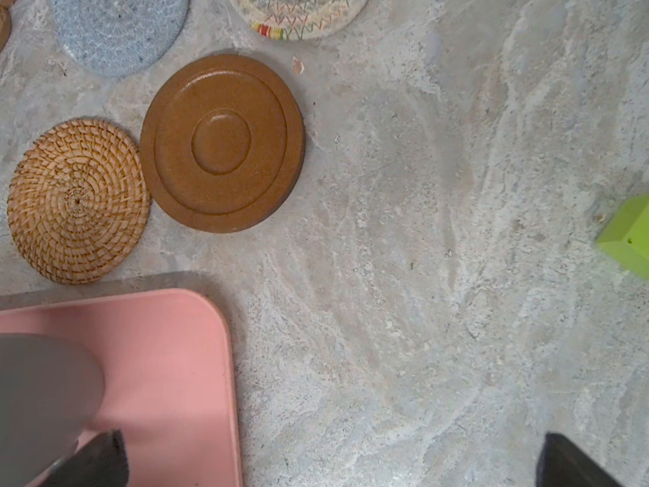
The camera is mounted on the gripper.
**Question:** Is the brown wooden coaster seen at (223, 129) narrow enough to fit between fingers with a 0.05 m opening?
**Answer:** no

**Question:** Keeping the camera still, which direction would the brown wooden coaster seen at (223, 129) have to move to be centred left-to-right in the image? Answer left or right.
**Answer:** right

